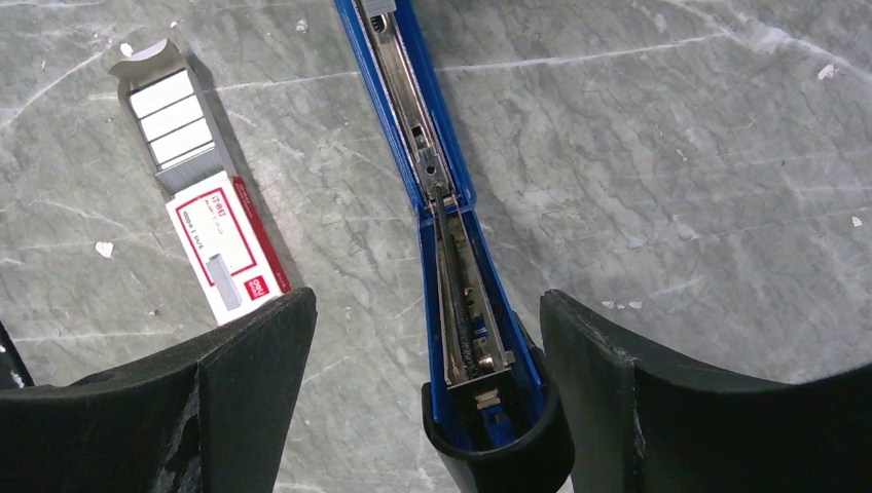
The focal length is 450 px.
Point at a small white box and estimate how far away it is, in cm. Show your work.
Pixel: (213, 215)
Endpoints: (190, 262), (263, 229)
Apparent span = sqrt((263 - 190)**2 + (262 - 229)**2) = 80 px
True span ~ 3.9 cm
Depth = focal length * true span / apparent span = 450 * 3.9 / 80 = 21.9 cm
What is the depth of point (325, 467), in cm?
24.2
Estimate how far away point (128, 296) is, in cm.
24.1
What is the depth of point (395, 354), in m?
0.238
